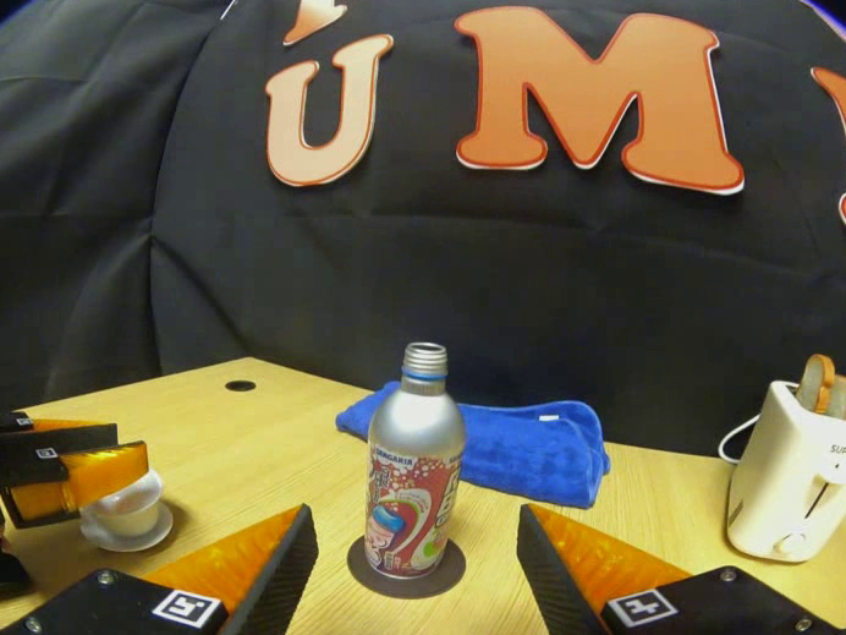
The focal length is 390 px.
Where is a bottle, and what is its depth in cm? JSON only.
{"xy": [418, 423], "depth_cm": 20.9}
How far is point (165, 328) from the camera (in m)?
0.859
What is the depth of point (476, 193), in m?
0.448
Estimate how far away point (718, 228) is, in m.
0.314
